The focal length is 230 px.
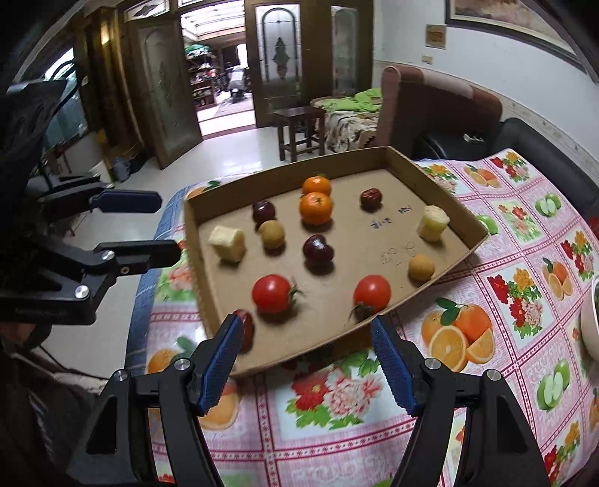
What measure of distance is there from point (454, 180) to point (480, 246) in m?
0.155

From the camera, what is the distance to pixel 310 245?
0.693ft

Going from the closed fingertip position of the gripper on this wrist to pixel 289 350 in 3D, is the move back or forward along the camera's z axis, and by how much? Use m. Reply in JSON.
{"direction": "forward", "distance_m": 0.044}

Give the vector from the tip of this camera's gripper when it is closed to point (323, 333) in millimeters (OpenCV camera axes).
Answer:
(14, 26, 52)

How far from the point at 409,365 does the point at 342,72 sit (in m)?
3.441

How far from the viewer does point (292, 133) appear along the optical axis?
1.648m

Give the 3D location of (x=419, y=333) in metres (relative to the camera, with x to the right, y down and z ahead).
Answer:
(0.102, 0.067, 0.180)

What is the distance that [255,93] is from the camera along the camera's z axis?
91.91 inches

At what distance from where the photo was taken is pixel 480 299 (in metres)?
0.194

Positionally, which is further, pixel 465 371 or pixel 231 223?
pixel 231 223

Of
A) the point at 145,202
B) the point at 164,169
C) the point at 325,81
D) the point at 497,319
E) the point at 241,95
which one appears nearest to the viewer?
the point at 145,202

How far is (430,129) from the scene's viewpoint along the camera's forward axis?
3.653ft

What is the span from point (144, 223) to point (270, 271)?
73.22 inches

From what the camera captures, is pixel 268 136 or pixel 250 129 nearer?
pixel 268 136

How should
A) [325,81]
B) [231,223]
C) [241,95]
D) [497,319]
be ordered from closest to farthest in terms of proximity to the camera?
[497,319], [231,223], [325,81], [241,95]

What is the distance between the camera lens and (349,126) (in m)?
1.585

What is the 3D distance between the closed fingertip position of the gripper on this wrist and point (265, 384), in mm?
75

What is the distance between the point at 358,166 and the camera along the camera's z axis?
32.1 centimetres

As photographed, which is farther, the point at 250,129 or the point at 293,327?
the point at 250,129

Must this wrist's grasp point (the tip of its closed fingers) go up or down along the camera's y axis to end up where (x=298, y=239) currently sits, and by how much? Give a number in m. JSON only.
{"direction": "up", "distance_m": 0.056}

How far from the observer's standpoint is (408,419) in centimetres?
13.4

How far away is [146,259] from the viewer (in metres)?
0.106

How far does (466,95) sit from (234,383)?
171.4 centimetres

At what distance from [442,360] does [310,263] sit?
0.510ft

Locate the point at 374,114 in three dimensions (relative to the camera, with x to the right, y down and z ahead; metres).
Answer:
(0.622, -1.299, 1.739)

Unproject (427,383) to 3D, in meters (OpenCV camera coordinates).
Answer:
(0.044, 0.046, 0.066)

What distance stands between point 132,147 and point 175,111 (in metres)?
0.785
